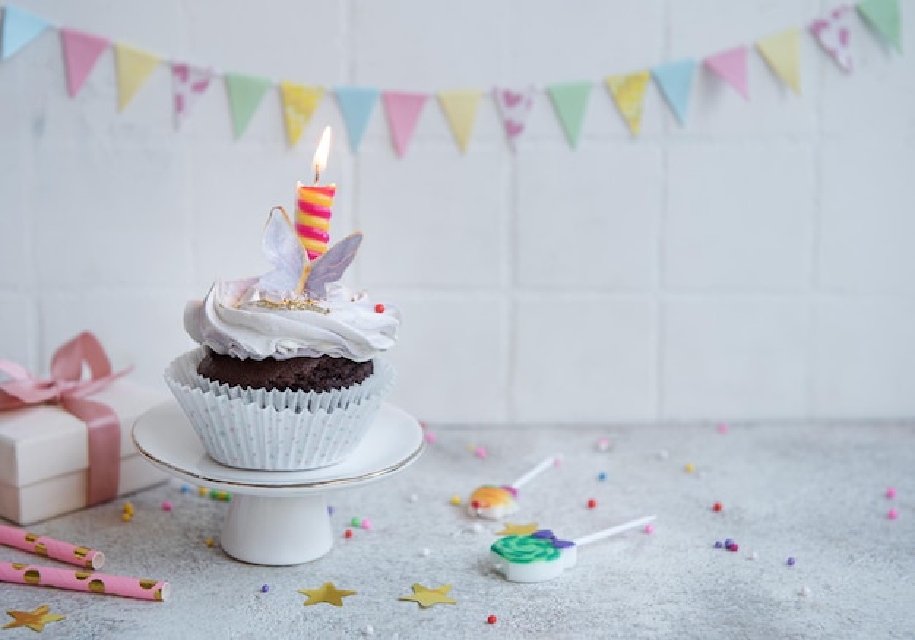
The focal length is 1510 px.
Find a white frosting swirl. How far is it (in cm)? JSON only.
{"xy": [290, 326], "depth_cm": 52.1}
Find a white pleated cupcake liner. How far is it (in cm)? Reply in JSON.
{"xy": [276, 418], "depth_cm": 51.9}
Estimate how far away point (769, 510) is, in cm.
59.9
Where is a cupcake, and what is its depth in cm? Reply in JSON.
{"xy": [285, 360], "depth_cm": 52.6}
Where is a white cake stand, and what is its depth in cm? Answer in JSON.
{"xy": [276, 494], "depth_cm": 51.7}
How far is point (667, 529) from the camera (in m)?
0.580
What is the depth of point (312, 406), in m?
0.527
